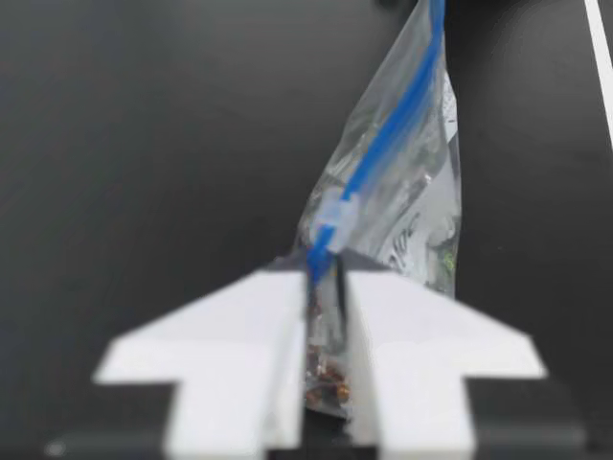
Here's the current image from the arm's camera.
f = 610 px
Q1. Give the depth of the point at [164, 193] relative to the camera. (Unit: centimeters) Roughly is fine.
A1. 33cm.

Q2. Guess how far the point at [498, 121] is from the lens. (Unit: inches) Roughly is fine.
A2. 15in.

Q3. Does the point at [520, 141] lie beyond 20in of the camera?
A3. Nope.

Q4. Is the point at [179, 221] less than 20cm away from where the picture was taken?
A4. Nope.

